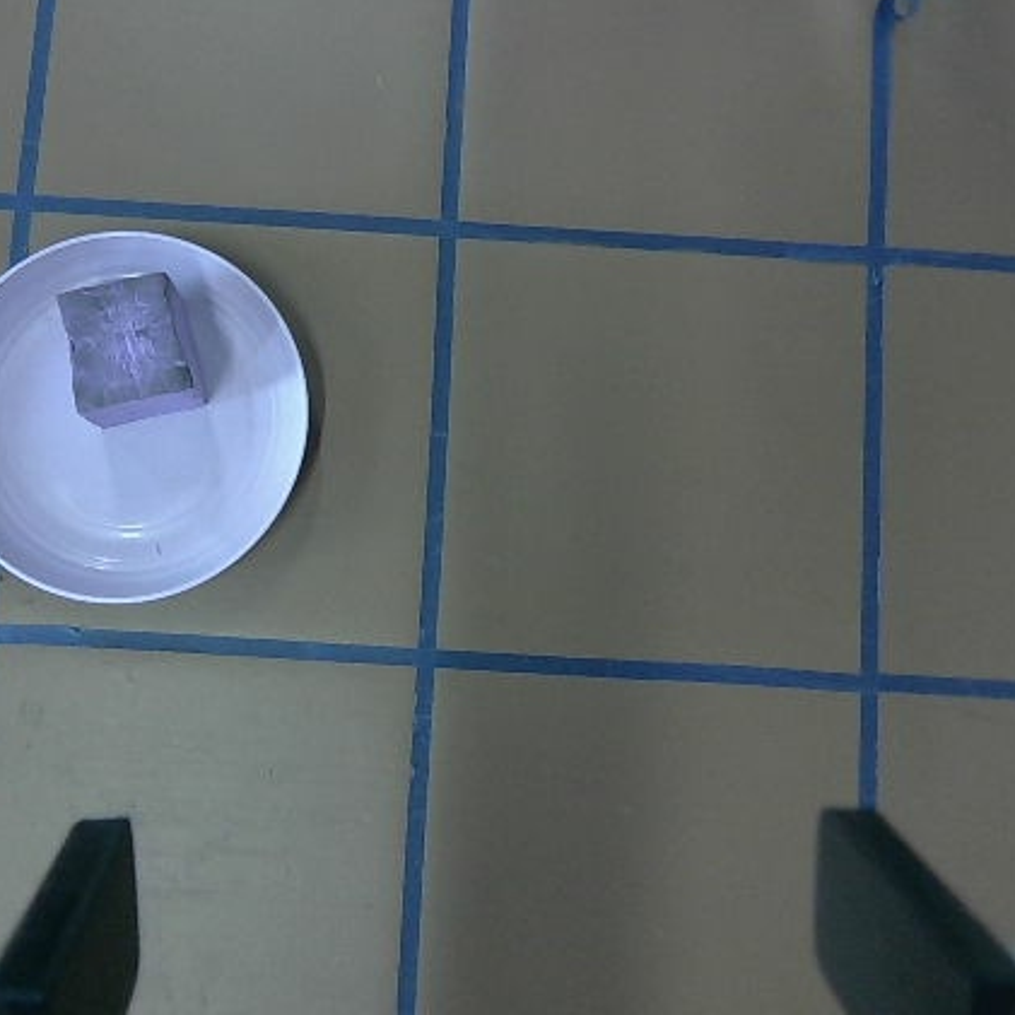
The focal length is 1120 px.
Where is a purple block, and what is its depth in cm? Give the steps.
Location: (128, 348)
Edges: (115, 281), (143, 418)
Apparent size = √((143 − 115)² + (418 − 281)²) = 140 px
True size ≈ 7.2 cm
Depth = focal length × true size / apparent size = 1120 × 7.2 / 140 = 57.6 cm
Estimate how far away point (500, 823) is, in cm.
59.4
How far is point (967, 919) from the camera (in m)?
0.116
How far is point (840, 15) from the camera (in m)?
0.654
